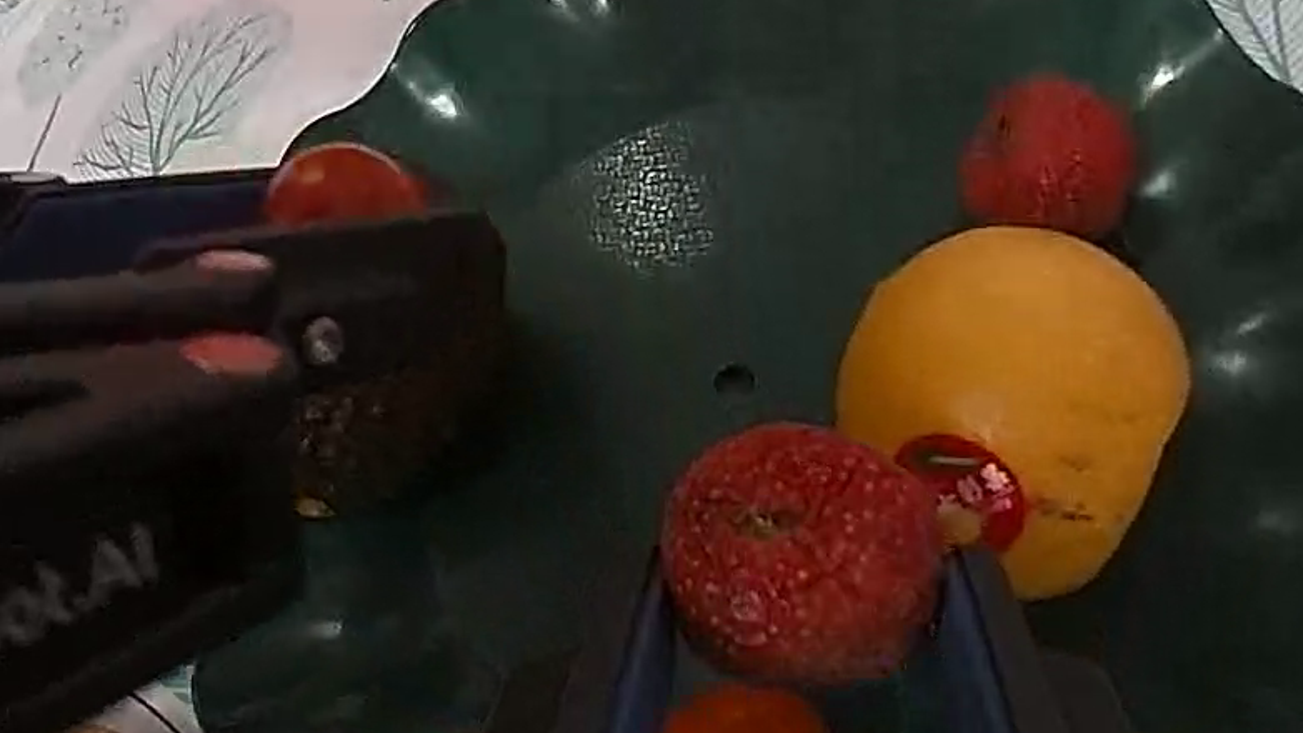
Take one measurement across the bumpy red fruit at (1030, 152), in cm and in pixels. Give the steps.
True size ≈ 3.2 cm
Edge pixels: (964, 143), (1136, 167)
Size in the image = √((1136 − 964)² + (167 − 143)²) = 174 px
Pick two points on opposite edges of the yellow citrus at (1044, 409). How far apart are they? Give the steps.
True size ≈ 5.0 cm
Edge pixels: (883, 278), (1148, 494)
Size in the image = √((1148 − 883)² + (494 − 278)²) = 342 px
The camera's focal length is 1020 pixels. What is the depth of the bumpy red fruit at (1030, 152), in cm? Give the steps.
Depth = focal length × true size / size in the image = 1020 × 3.2 / 174 = 18.8 cm
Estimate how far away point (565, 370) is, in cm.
20.1
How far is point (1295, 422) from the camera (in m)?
0.15
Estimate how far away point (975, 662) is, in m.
0.10
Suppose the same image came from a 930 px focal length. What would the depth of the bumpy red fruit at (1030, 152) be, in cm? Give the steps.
Depth = focal length × true size / size in the image = 930 × 3.2 / 174 = 17.1 cm
